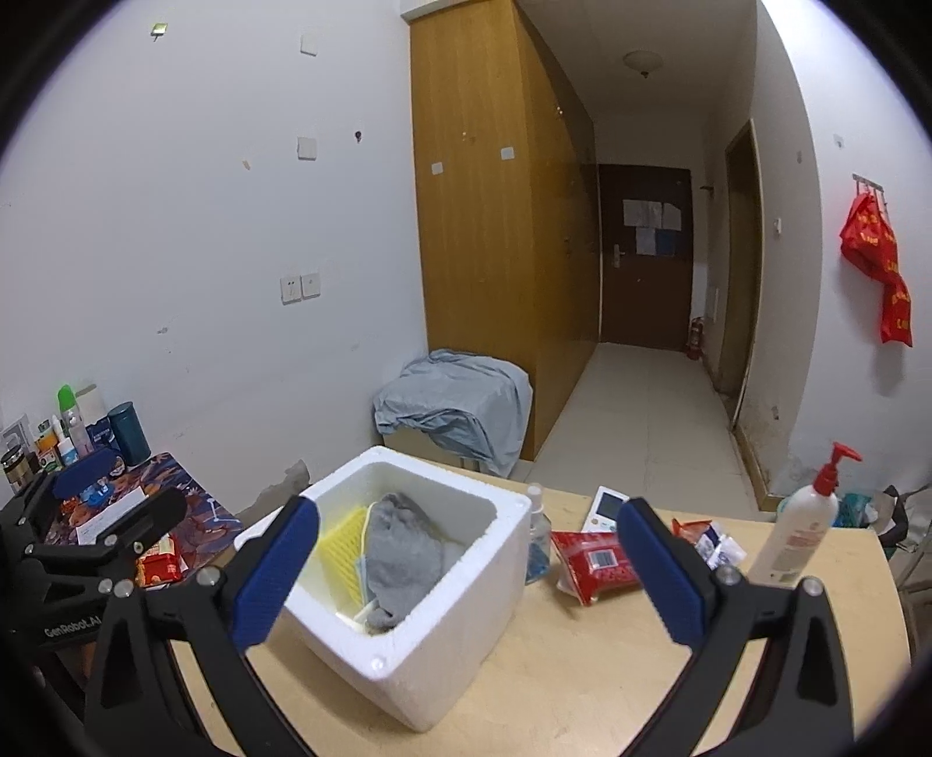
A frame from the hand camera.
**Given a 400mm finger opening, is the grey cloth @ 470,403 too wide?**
yep

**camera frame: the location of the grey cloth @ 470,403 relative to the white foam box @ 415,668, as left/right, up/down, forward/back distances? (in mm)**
right by 45 / up by 129 / forward by 1225

